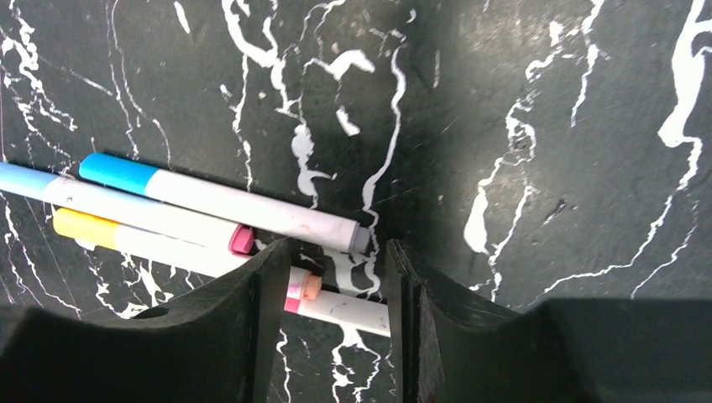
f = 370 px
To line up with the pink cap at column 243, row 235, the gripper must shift left.
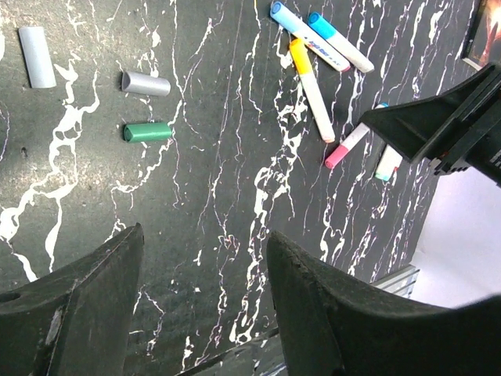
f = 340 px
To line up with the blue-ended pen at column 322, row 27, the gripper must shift right.
